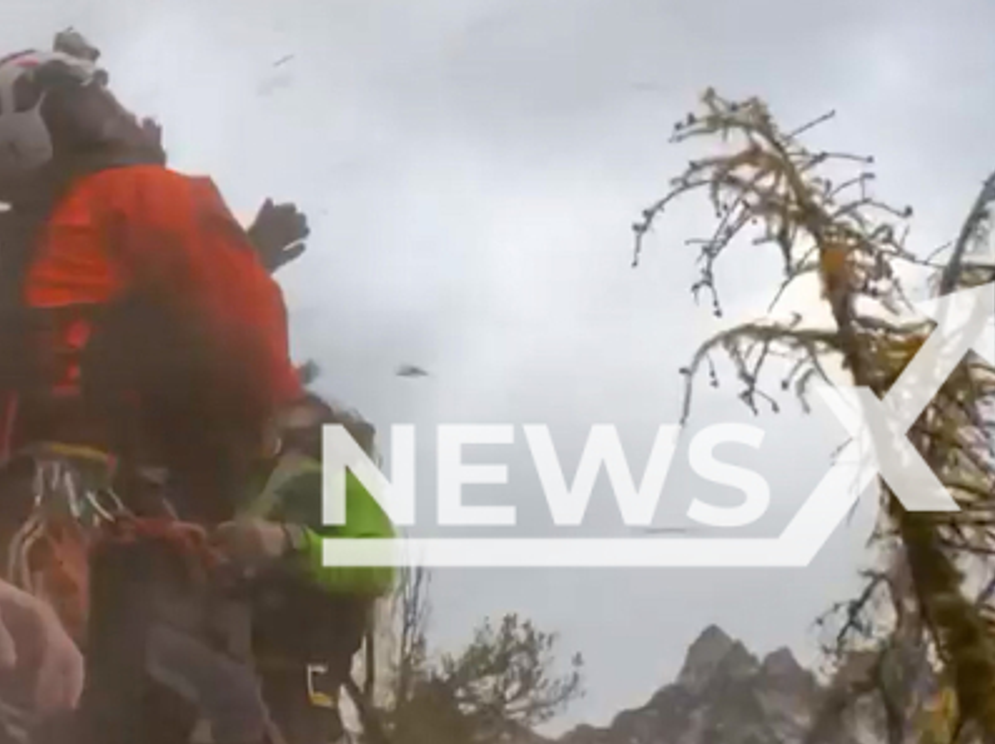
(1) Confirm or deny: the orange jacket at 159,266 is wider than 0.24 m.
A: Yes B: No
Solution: A
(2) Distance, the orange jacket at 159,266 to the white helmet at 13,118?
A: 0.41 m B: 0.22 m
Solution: A
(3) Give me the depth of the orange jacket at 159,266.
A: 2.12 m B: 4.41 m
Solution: B
